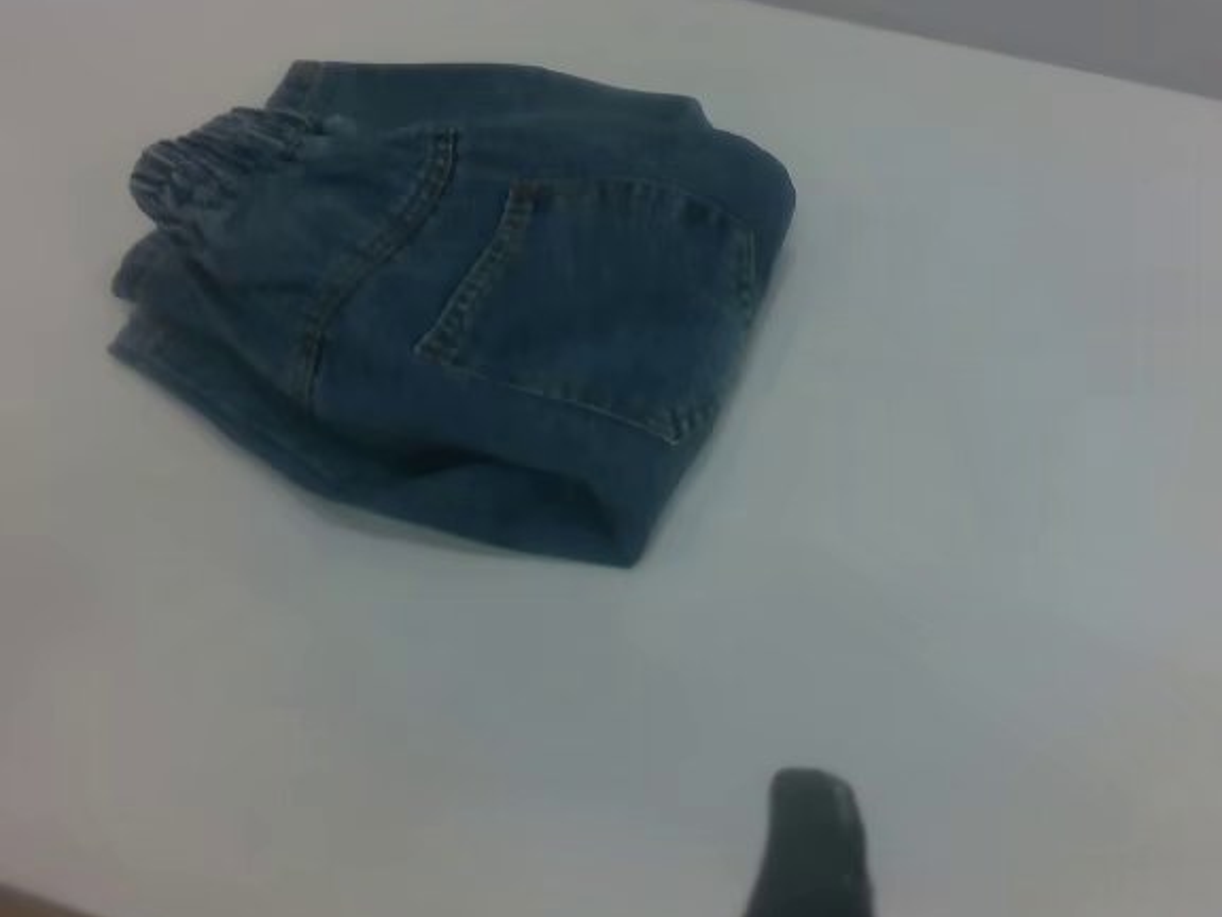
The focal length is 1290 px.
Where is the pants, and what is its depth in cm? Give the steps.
Pixel: (469, 310)
Endpoints: (142, 209), (742, 360)
Size in pixels = sqrt((742 - 142)**2 + (360 - 209)**2) = 619 px
Physical size ~ 24.7 cm
Distance from the camera = focal length * physical size / size in pixels = 1290 * 24.7 / 619 = 51.5 cm
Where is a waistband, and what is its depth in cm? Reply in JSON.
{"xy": [202, 170], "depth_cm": 50.9}
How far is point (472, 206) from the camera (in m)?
0.54
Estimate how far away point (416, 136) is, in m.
0.56
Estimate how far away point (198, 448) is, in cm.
53.5
